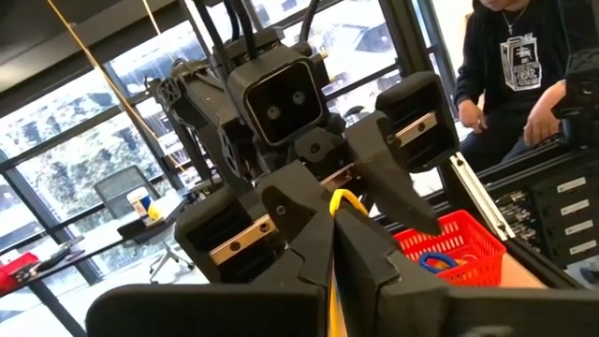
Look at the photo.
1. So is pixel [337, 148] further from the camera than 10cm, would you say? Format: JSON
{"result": true}
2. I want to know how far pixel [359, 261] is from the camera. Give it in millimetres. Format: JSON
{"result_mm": 71}
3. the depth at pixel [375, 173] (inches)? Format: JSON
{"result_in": 6.1}
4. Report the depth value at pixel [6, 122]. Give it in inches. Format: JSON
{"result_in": 116.1}
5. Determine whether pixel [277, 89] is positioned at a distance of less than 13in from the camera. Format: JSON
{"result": true}
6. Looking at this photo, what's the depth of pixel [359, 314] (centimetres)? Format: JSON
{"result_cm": 7.1}
